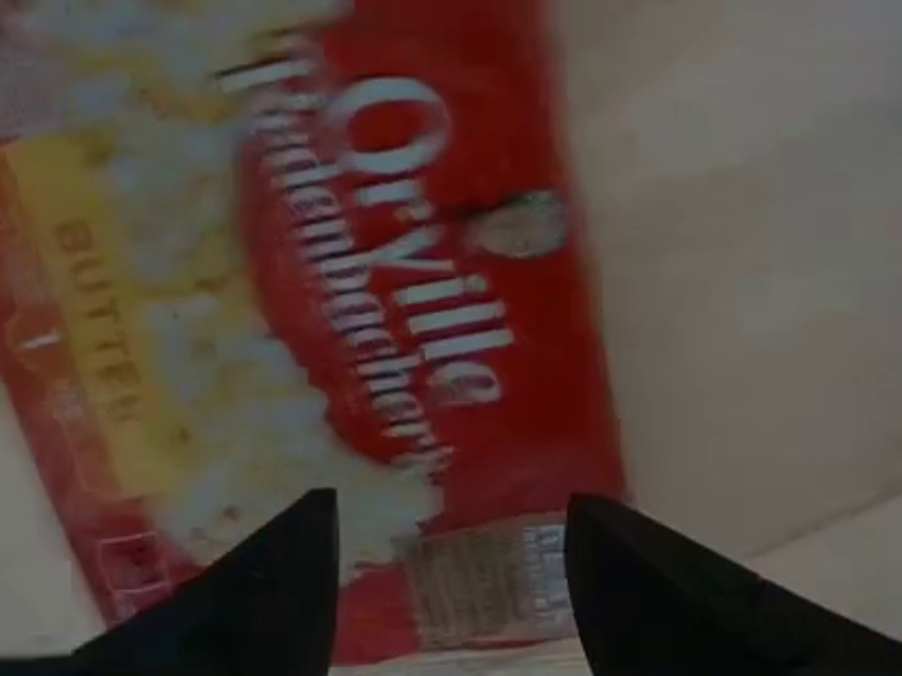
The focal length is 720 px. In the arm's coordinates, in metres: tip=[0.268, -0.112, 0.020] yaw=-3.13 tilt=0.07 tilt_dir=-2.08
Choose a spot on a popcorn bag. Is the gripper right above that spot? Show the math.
Popcorn bag: pixel (244, 173)
Spot straight below the gripper: (448, 478)
Error right in the image ≈ -0.033 m
Error up in the image ≈ 0.052 m
Image right, in the arm's axes = (cos(yaw), sin(yaw)) = (cos(-3.13), sin(-3.13)) = (-1.000, -0.012)
Image up, in the arm's axes = (-sin(yaw), cos(yaw)) = (0.012, -1.000)
Move = error right × image right + error up × image up = -0.033 × (-1.000, -0.012) + 0.052 × (0.012, -1.000) = (0.034, -0.052) m
Goal = tip + move = (0.268, -0.112) + (0.034, -0.052) = (0.302, -0.164) m
Distance to move = √(0.034² + (-0.052)²) = 0.062 m
Lined up (within 0.02 m)? 0.062 ≥ 0.02, so no
